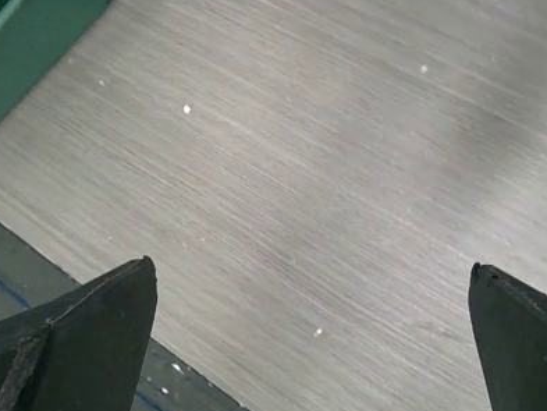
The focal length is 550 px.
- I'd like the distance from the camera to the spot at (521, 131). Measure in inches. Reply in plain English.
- Seen from the camera, the spot at (521, 131) lies at a depth of 11.8 inches.
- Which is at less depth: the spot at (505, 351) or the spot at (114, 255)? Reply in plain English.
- Of the spot at (505, 351) and the spot at (114, 255), the one in front from the camera's view is the spot at (505, 351).
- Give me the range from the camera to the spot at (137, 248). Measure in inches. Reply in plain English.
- Relative to the camera, the spot at (137, 248) sits at a depth of 17.7 inches.
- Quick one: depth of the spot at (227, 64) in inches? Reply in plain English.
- Seen from the camera, the spot at (227, 64) lies at a depth of 14.9 inches.
